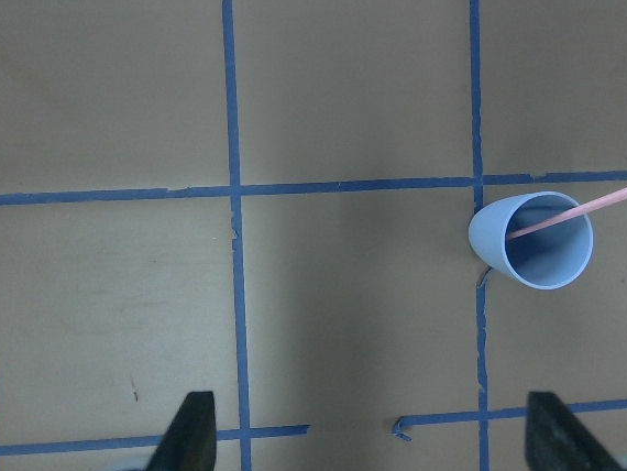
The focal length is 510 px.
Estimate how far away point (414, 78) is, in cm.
49.9
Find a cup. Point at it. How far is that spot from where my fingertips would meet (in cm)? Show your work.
Where the fingertips would meet: pixel (367, 403), depth ~ 16.0 cm
Cup: pixel (548, 258), depth ~ 45.4 cm
Ahead = object depth - fingertip depth = 45.4 - 16.0 = 29.4 cm
Right of the fingertips ~ 18.4 cm
Down from the fingertips ~ -2.4 cm
Total distance = sqrt(ahead**2 + right**2 + down**2) = sqrt(29.4**2 + 18.4**2 + (-2.4)**2) = 34.8 cm
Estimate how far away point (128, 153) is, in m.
0.480
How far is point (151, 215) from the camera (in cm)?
48.4
